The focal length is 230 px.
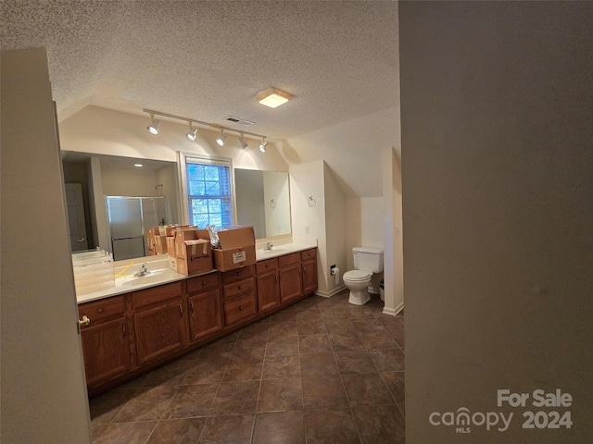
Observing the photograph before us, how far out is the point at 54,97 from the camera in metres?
1.44

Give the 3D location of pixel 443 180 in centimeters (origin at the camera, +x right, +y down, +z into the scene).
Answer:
(46, -13, 71)

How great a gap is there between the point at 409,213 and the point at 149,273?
2.59 metres

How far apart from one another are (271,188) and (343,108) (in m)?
1.72

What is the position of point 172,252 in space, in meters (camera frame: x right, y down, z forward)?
(-1.33, 0.32, 2.44)

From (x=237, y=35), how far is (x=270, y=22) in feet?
0.72

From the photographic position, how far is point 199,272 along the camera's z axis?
234 centimetres

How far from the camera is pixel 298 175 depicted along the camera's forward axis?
12.5 feet

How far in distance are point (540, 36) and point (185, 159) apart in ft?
9.75

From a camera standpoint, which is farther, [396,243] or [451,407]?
[396,243]

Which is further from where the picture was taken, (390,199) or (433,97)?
(390,199)

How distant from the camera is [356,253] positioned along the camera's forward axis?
3.60 m

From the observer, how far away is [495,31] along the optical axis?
583mm

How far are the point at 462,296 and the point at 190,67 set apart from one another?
6.86ft

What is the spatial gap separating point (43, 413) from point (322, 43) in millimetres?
2193

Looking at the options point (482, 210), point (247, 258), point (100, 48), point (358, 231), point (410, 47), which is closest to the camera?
point (482, 210)

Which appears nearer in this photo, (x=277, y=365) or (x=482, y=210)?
(x=482, y=210)

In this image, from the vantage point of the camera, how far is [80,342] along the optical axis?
3.33ft

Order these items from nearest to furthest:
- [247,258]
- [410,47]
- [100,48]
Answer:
[410,47] < [100,48] < [247,258]

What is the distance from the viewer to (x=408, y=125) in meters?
0.78

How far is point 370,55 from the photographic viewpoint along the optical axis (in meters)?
1.56

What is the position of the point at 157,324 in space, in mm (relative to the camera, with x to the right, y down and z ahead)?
(-1268, 937, 2074)

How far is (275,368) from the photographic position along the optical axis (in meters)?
2.06
